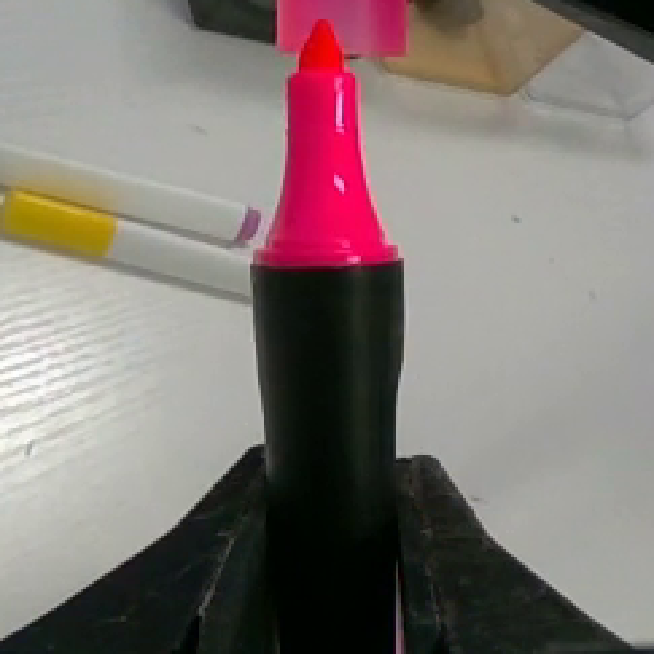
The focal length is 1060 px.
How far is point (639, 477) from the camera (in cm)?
40.4
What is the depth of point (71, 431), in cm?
28.0
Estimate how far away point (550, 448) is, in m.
0.382
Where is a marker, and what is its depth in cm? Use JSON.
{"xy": [327, 273], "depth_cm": 10.9}
